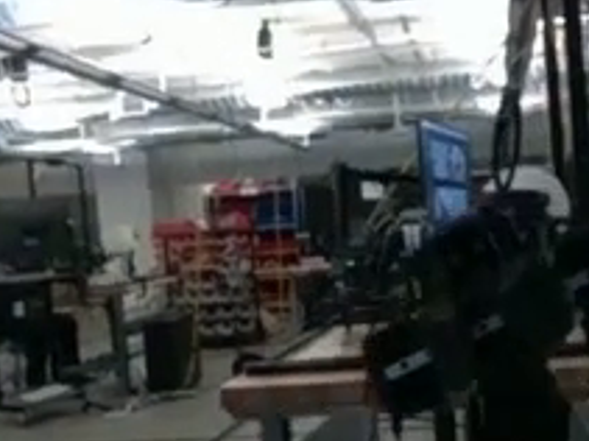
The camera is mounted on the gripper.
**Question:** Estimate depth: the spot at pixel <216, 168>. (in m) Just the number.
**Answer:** 6.05

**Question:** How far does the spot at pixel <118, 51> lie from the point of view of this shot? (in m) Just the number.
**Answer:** 6.04

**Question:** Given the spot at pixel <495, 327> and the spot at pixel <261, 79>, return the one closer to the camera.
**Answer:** spot at pixel <495, 327>

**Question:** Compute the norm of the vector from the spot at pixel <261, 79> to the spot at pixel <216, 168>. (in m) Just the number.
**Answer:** 0.65

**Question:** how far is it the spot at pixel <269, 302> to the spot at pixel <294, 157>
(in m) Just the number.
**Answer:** 0.98

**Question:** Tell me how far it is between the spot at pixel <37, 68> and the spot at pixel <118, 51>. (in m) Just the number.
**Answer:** 0.52

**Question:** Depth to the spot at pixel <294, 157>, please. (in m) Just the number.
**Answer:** 6.03

